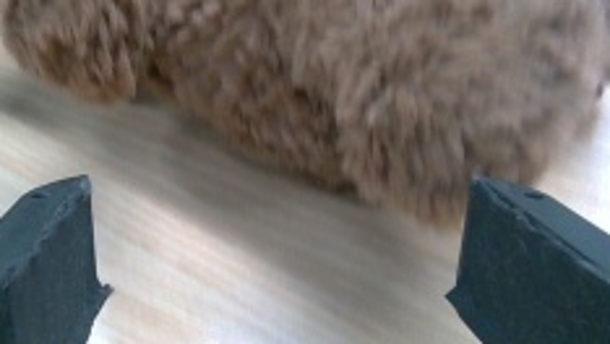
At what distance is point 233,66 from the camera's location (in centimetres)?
21.5

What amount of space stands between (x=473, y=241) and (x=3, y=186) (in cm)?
22.4

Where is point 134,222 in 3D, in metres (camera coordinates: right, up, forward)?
(-0.070, -0.021, 0.227)

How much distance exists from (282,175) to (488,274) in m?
0.160

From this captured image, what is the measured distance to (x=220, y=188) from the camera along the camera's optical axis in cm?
24.4

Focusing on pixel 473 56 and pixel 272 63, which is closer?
pixel 473 56

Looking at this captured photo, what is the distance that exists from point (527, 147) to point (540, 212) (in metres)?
0.085

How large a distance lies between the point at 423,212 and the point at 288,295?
0.054 m

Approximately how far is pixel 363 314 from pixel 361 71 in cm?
7.9

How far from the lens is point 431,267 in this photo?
0.208 m

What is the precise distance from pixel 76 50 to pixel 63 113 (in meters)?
0.087

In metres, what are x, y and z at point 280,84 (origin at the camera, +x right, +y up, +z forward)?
(-0.010, 0.032, 0.211)

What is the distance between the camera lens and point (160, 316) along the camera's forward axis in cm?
19.0

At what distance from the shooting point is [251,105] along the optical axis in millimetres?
219

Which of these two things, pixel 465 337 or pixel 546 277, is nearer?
pixel 546 277

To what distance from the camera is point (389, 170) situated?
182mm

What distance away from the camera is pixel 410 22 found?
176 millimetres

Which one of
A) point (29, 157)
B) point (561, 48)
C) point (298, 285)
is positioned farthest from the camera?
point (29, 157)

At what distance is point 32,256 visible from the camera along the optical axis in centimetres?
6.4

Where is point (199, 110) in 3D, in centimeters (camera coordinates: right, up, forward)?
(-4.5, 2.6, 23.7)

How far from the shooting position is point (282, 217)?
0.228 m

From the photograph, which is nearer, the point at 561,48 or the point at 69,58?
the point at 561,48

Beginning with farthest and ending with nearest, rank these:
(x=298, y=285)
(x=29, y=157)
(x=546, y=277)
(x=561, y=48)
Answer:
1. (x=29, y=157)
2. (x=298, y=285)
3. (x=561, y=48)
4. (x=546, y=277)
